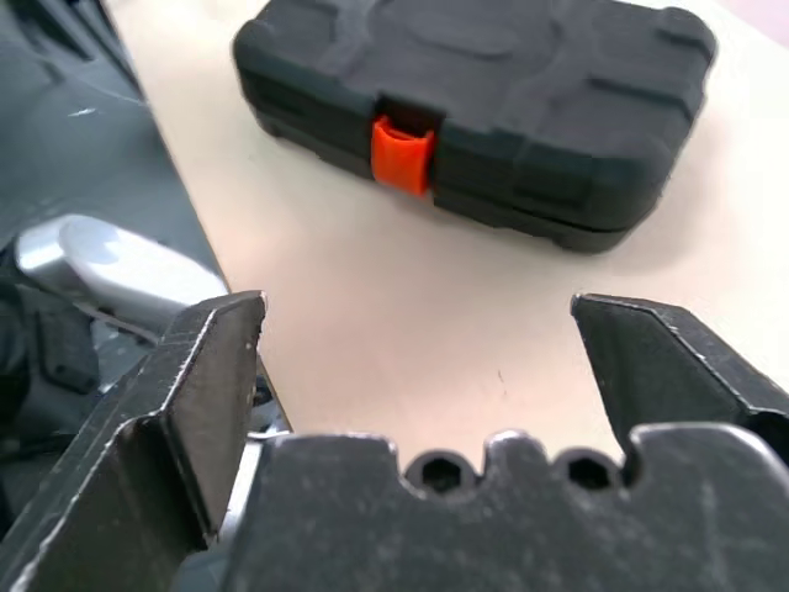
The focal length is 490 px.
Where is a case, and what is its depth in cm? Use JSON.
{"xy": [533, 116], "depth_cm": 22.5}
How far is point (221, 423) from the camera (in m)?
0.074
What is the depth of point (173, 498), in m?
0.065
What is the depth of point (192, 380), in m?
0.066
